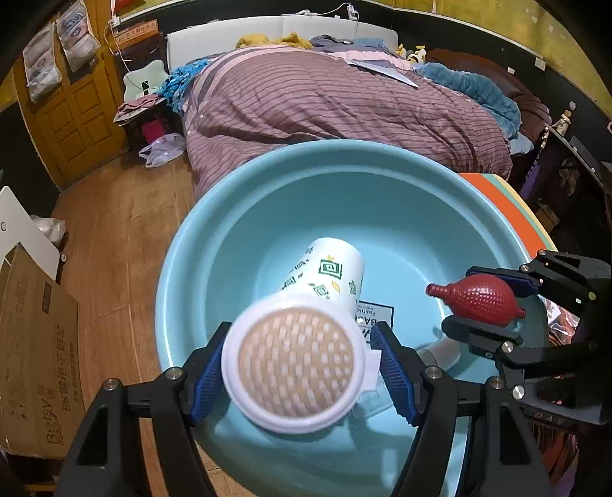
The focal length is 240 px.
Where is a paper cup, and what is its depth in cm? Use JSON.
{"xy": [330, 270], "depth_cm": 15.7}
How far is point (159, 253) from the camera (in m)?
0.880
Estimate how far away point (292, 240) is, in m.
0.211
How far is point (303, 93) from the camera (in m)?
0.396
